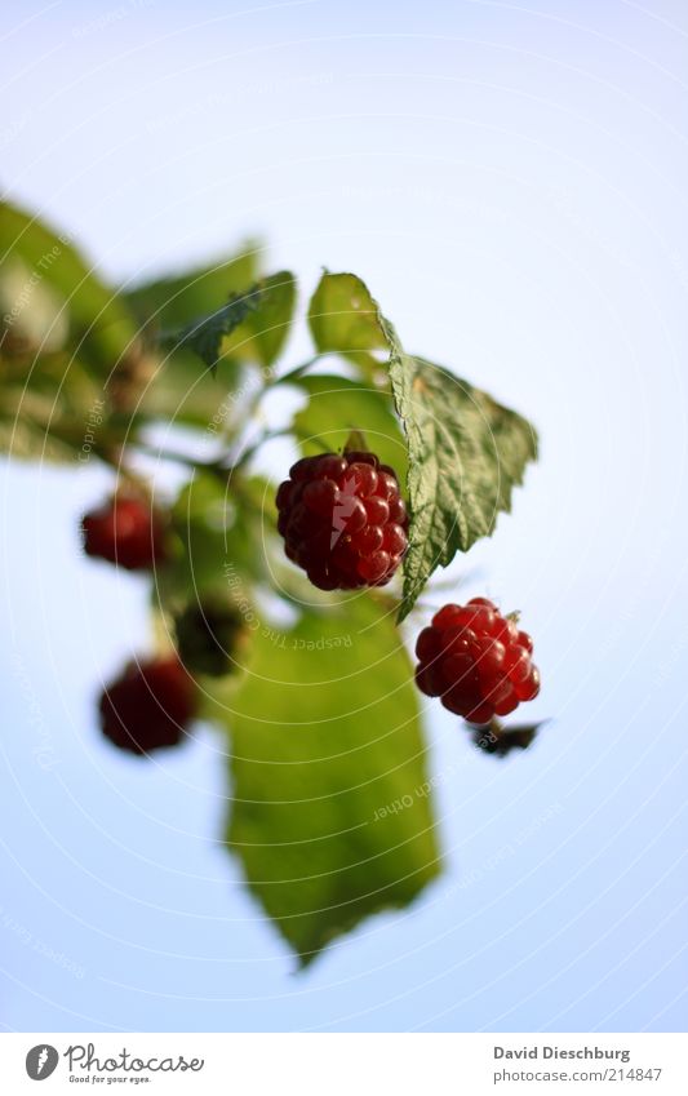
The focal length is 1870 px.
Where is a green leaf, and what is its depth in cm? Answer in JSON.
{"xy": [329, 775], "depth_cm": 27.1}
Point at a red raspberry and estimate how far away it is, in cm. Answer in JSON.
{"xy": [344, 520], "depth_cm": 22.7}
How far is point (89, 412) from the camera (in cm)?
26.4
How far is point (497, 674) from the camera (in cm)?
23.9
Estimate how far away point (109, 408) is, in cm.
26.8
